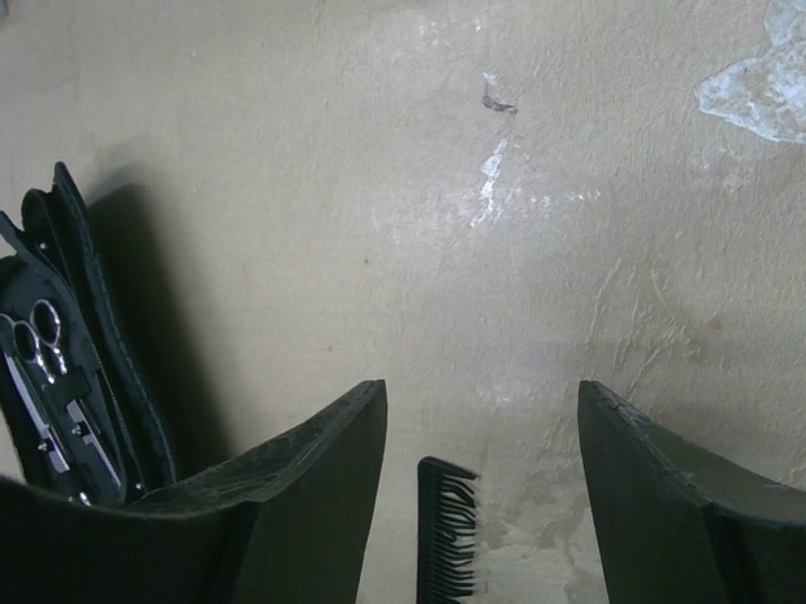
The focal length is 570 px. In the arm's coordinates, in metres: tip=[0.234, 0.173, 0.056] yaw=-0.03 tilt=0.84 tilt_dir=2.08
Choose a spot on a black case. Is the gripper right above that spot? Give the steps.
Black case: pixel (62, 260)
Spot straight below the gripper: (547, 363)
Gap right in the picture ≈ -0.212 m
Gap up in the picture ≈ 0.030 m
Picture right, in the arm's axes = (cos(yaw), sin(yaw)) = (cos(-0.03), sin(-0.03)) = (1.000, -0.030)
Picture up, in the arm's axes = (-sin(yaw), cos(yaw)) = (0.030, 1.000)
Move = gap right · picture right + gap up · picture up = -0.212 · (1.000, -0.030) + 0.030 · (0.030, 1.000) = (-0.211, 0.036) m
Goal = tip + move = (0.234, 0.173) + (-0.211, 0.036) = (0.023, 0.209) m
Length of the move = √((-0.211)² + 0.036²) = 0.214 m
Lined up (within 0.02 m)? 0.214 ≥ 0.02, so no
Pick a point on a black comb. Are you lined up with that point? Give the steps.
Black comb: pixel (446, 493)
Spot straight below the gripper: (547, 363)
Gap right in the picture ≈ -0.041 m
Gap up in the picture ≈ -0.055 m
Picture right, in the arm's axes = (cos(yaw), sin(yaw)) = (cos(-0.03), sin(-0.03)) = (1.000, -0.030)
Picture up, in the arm's axes = (-sin(yaw), cos(yaw)) = (0.030, 1.000)
Move = gap right · picture right + gap up · picture up = -0.041 · (1.000, -0.030) + (-0.055) · (0.030, 1.000) = (-0.043, -0.054) m
Goal = tip + move = (0.234, 0.173) + (-0.043, -0.054) = (0.191, 0.119) m
Length of the move = √((-0.043)² + (-0.054)²) = 0.069 m
Lined up (within 0.02 m)? 0.069 ≥ 0.02, so no
